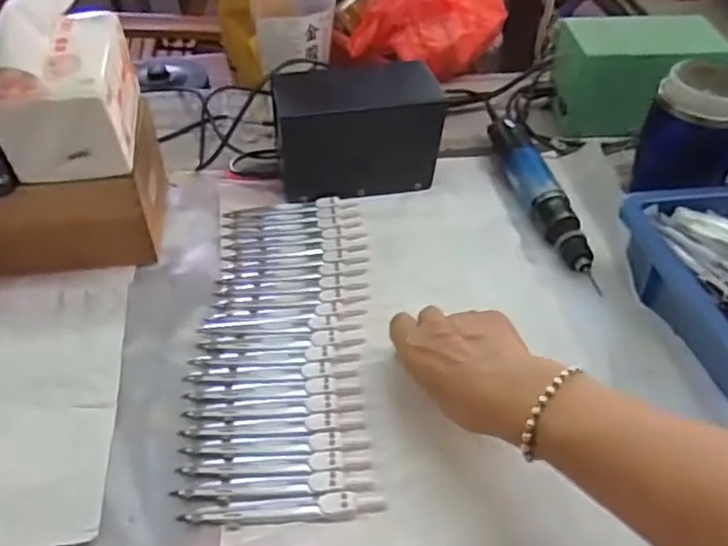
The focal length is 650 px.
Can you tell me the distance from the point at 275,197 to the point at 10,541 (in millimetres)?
386

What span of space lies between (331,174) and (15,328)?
31.3 cm

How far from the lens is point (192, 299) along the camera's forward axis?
0.56 meters

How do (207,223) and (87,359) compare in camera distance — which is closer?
(87,359)

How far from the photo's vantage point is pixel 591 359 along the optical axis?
20.06 inches

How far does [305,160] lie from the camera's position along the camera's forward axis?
63.0 centimetres

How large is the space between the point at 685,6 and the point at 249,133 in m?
0.80

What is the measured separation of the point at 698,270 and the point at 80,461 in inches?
18.46

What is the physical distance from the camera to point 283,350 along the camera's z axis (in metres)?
0.52

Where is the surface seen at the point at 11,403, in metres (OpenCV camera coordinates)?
(-0.261, 0.097, 0.478)

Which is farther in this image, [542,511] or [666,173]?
[666,173]

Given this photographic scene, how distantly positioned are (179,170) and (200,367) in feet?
0.96

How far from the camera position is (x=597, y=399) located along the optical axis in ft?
1.13

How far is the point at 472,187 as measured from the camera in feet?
2.23

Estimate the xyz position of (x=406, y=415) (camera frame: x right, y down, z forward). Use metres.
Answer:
(0.031, 0.104, 0.477)

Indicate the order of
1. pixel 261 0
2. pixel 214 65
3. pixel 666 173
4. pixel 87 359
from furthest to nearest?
pixel 214 65 → pixel 261 0 → pixel 666 173 → pixel 87 359

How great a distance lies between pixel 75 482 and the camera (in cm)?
43.2

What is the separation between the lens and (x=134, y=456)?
0.45 meters

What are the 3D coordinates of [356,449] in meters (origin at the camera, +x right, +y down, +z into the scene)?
(-0.005, 0.122, 0.451)

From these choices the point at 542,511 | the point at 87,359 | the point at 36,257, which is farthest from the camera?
the point at 36,257

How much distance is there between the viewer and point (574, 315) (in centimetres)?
54.1

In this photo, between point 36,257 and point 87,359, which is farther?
point 36,257

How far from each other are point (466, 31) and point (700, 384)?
0.52 m
